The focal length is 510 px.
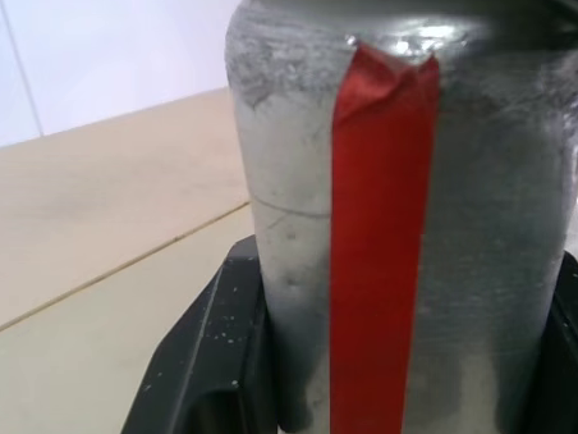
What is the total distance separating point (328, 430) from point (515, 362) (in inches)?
1.09

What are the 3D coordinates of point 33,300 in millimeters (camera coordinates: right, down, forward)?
(-140, 46, 292)

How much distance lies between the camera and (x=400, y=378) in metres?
0.062

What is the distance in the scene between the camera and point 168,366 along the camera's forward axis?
0.064 m

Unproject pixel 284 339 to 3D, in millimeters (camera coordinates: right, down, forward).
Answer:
(0, 17, 69)

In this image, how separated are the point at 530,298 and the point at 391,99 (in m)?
0.030

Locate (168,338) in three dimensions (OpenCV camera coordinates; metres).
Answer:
(-0.016, 0.016, 0.068)

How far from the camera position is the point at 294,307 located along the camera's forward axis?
6.5 cm

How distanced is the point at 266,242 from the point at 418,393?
0.090 ft

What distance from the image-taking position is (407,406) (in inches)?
2.53

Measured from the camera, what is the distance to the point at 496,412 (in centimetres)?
6.7

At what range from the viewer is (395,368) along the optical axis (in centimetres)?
6.1

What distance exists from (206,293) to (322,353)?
0.063ft

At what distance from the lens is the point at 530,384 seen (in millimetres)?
68

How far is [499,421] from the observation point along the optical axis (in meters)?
0.068

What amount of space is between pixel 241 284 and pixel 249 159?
0.78 inches

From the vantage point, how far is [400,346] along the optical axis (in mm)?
60

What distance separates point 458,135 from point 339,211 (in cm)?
1.5
